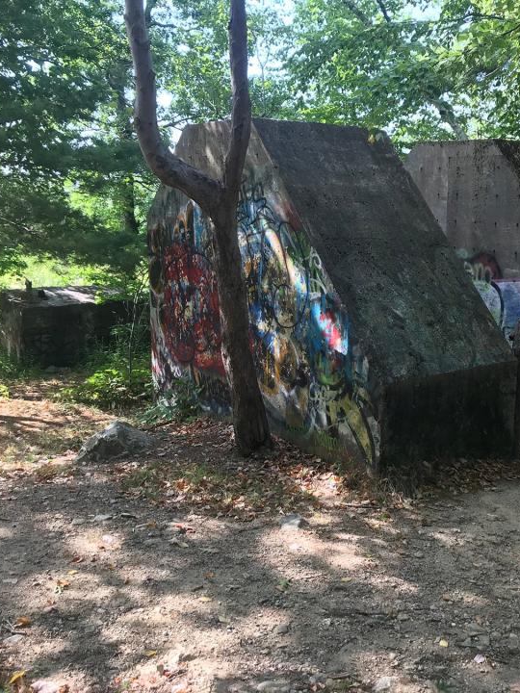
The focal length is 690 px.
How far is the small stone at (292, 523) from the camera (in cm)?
595.3
